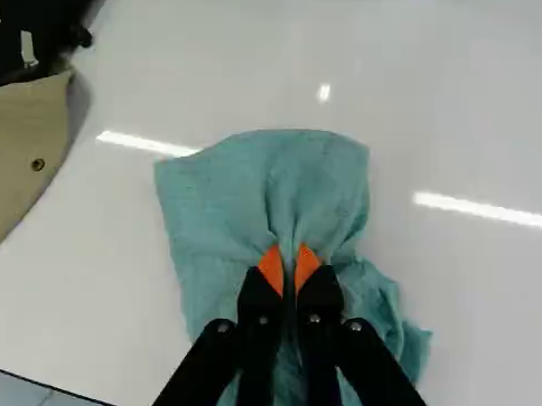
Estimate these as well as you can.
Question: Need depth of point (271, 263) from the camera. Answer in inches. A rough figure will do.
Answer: 6 inches.

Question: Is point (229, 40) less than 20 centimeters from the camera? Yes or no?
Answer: No.

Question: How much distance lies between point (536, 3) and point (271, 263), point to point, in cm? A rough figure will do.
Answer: 41 centimeters.

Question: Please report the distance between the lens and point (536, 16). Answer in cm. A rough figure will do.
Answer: 27 centimeters.

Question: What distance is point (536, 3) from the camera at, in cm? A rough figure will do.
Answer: 28 centimeters.

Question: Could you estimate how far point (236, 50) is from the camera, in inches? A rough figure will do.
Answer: 11 inches.

